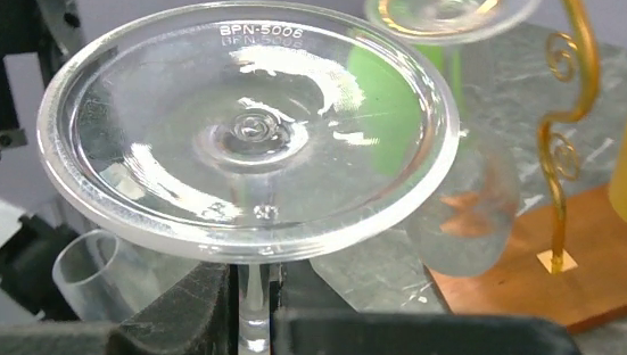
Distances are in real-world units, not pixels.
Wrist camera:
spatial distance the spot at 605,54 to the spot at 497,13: 573 mm
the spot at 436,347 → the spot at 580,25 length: 309 mm
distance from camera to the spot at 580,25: 288 mm
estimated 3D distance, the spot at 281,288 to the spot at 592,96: 283 mm
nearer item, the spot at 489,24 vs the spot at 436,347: The spot at 436,347
